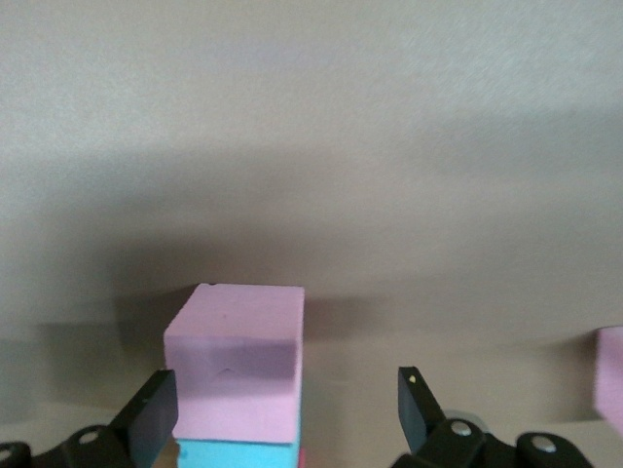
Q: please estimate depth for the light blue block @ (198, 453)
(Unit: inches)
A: 7.4 in
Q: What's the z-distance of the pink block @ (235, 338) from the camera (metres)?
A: 0.167 m
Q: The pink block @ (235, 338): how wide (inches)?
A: 2.4 in
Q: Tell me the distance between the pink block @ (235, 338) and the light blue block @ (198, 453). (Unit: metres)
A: 0.070 m
